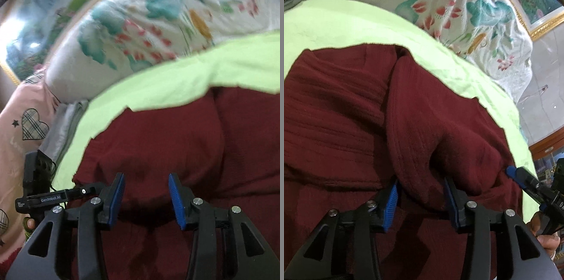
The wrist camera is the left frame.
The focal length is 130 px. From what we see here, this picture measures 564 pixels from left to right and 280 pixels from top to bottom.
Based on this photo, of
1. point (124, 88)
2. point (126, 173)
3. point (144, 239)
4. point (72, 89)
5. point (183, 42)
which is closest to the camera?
point (144, 239)

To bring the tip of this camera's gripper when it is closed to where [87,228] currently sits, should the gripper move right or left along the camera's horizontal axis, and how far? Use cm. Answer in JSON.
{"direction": "left", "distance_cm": 3.3}

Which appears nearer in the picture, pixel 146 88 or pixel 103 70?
pixel 146 88

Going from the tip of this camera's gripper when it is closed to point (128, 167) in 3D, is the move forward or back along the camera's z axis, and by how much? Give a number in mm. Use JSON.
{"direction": "forward", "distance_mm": 65}

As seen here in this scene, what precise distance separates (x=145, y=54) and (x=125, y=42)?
9.1 centimetres

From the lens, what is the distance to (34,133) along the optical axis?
0.58 m

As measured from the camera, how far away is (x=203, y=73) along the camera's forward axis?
28.0 centimetres

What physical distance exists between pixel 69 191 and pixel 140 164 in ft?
0.39

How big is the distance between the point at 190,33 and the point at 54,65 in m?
0.69

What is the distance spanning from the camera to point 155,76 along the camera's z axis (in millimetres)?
403

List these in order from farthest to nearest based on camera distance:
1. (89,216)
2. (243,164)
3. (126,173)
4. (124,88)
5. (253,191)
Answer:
1. (124,88)
2. (126,173)
3. (243,164)
4. (253,191)
5. (89,216)

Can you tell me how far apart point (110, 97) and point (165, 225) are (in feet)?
1.63

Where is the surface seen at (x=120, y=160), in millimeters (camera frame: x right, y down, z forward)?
(-30, 32, 207)

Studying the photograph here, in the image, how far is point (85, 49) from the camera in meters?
0.42

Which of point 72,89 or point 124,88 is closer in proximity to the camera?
point 124,88

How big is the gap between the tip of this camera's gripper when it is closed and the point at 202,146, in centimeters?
8.8

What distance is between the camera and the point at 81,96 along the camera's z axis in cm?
63.4

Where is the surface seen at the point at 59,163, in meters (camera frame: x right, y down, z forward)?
(-0.361, 0.103, 0.503)

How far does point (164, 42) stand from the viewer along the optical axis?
364 mm

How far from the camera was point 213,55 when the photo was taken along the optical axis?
0.959 feet

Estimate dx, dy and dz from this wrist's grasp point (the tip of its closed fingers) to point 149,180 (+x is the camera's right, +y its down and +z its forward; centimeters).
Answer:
(0.6, 1.5, 3.8)

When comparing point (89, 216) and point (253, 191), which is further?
point (253, 191)

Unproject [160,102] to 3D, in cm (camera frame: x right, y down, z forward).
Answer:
(5.2, -9.7, 33.0)

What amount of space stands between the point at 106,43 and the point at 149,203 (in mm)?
531

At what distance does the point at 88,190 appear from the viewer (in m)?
0.19

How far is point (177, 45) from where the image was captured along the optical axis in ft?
1.19

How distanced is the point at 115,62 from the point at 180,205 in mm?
541
